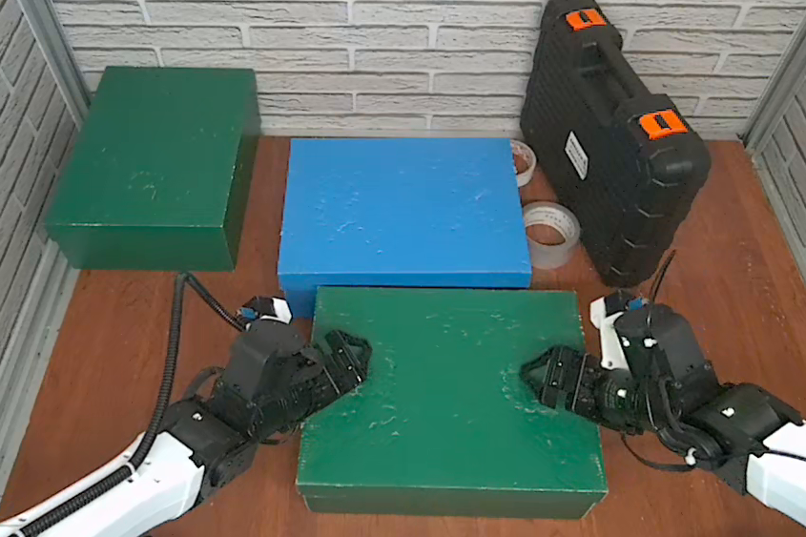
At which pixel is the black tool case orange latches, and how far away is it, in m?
(580, 89), 0.984 m
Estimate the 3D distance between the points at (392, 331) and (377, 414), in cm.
10.9
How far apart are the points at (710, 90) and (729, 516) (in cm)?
70.1
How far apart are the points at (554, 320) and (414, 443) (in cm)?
23.7
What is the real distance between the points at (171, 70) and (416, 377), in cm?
69.0
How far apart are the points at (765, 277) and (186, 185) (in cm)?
88.3
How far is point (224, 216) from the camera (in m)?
0.972
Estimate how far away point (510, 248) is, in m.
0.938
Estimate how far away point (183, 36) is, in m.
1.123
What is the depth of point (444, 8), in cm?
108.5
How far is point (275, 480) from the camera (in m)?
0.858
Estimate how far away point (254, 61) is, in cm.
115.9
